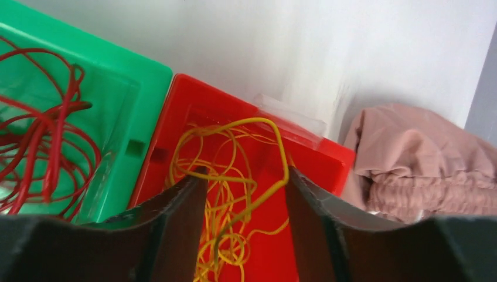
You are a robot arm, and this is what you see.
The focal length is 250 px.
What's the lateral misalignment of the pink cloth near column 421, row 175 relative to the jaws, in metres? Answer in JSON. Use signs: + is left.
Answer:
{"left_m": -0.147}
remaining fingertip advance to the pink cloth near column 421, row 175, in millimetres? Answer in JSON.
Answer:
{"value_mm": 29}
